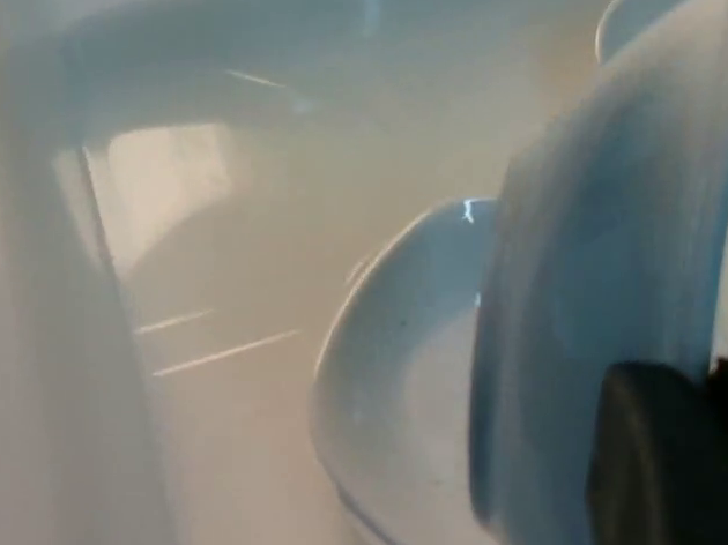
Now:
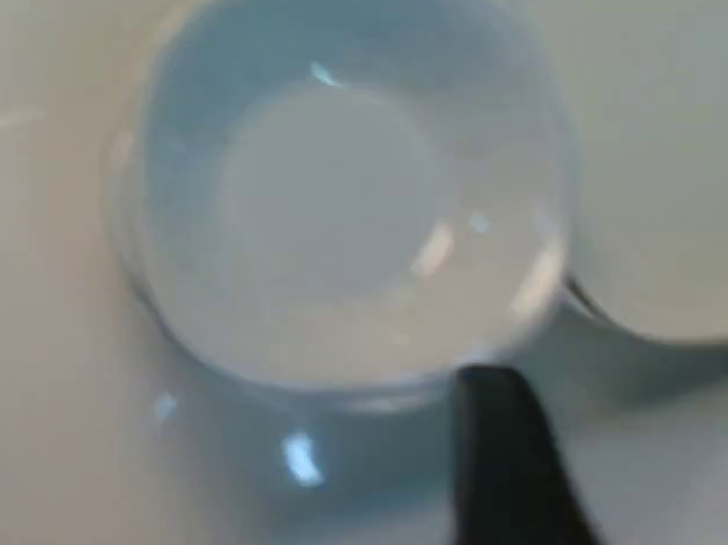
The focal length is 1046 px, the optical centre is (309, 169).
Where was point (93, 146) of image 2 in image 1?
[311, 369]
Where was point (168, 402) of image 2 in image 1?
out of view
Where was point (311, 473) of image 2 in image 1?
out of view
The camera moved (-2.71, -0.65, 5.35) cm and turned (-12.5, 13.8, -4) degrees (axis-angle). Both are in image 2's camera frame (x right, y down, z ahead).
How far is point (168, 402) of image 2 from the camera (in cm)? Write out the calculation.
Same point in image 1: out of view, so can't triangulate
Depth ≈ 32.6 cm
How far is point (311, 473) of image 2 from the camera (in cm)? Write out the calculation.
Same point in image 1: out of view, so can't triangulate
Depth ≈ 33.1 cm
